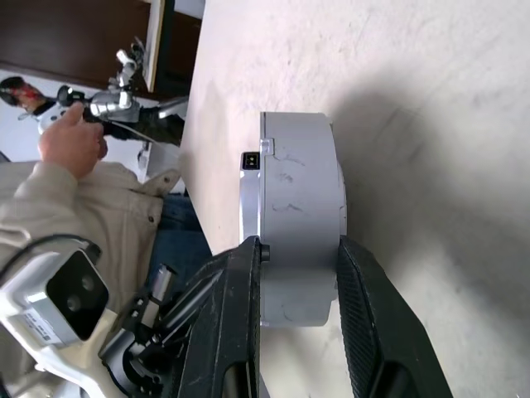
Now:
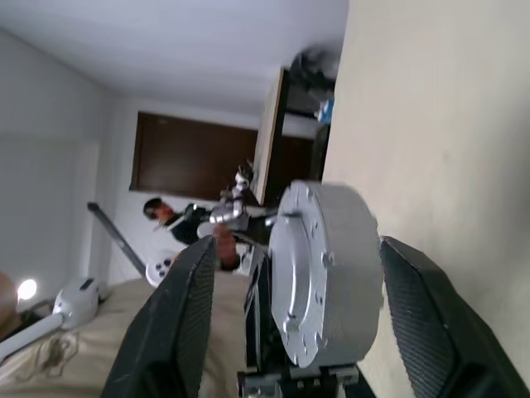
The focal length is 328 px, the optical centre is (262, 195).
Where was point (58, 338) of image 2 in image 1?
out of view
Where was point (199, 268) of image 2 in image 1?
on the gripper
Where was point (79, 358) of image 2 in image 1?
out of view
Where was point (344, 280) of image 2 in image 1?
moved
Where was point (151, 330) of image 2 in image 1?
on the gripper
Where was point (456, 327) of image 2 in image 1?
on the gripper
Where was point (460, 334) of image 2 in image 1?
on the gripper
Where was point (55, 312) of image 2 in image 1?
out of view
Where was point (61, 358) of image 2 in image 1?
out of view
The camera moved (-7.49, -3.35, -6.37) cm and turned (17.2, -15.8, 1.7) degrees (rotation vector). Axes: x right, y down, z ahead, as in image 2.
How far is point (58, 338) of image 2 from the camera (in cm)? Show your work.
Match in image 1: out of view, so can't triangulate
Depth ≈ 58.6 cm
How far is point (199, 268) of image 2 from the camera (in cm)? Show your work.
Match in image 1: it moves with the camera, so can't triangulate
Depth ≈ 8.6 cm
